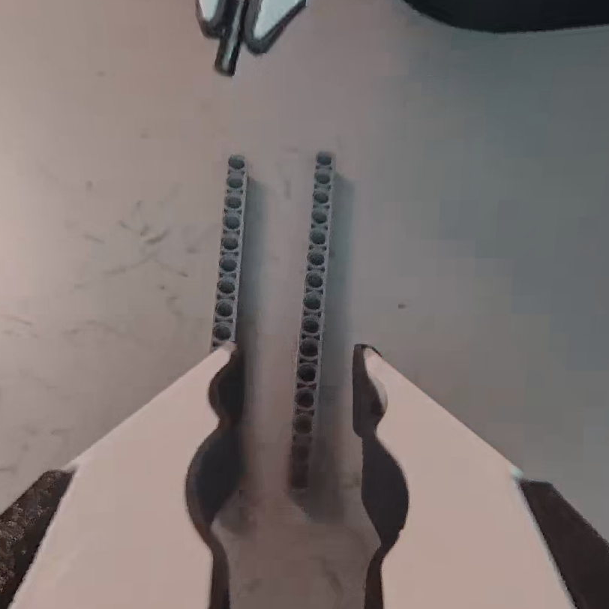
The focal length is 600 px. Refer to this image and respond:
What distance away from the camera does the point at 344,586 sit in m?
0.152

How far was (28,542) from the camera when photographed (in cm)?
7.8

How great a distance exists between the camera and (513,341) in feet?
0.635

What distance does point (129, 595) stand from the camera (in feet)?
0.227

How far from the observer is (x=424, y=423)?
10.5cm

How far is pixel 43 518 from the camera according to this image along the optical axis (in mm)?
82

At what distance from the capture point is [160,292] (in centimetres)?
19.8

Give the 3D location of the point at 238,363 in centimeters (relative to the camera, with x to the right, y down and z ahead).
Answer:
(-1.5, 1.5, 13.4)

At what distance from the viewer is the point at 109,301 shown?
195 mm

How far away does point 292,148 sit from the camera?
0.231m
